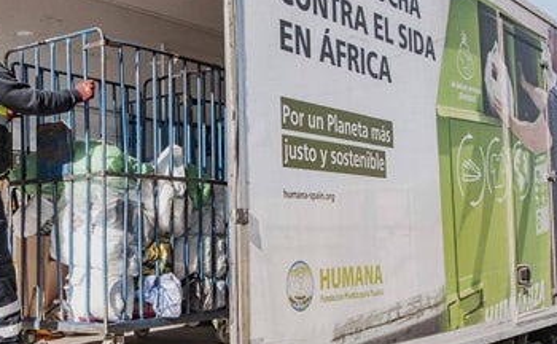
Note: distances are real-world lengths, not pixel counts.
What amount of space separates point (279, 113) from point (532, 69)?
351cm

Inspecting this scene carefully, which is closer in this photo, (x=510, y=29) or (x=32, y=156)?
(x=32, y=156)

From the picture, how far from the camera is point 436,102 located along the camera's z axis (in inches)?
195

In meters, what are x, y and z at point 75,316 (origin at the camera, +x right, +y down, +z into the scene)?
(-0.98, 0.70, 4.08)

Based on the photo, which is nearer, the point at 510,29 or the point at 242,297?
the point at 242,297

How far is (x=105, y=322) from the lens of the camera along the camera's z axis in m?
3.84

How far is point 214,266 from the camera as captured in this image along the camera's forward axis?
184 inches

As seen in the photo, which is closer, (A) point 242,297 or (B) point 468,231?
(A) point 242,297

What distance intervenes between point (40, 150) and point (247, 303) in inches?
66.2

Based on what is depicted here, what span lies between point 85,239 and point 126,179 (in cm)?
36

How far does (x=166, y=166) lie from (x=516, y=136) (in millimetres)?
2742

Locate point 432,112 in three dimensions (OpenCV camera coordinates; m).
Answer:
(0.85, -0.33, 4.87)

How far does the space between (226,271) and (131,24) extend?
7.61 ft

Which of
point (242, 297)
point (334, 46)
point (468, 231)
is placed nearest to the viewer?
point (242, 297)

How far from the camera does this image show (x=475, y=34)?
5.53m

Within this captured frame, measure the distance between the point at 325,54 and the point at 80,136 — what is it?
2160 millimetres

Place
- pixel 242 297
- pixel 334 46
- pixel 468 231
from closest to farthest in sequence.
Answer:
1. pixel 242 297
2. pixel 334 46
3. pixel 468 231

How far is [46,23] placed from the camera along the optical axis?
5.46m

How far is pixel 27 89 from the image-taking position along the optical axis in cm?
383

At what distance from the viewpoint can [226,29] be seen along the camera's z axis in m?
3.35

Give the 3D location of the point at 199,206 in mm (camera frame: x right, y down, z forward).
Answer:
(-429, 186, 4656)

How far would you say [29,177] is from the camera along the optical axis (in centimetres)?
440

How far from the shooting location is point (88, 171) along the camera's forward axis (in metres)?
4.01
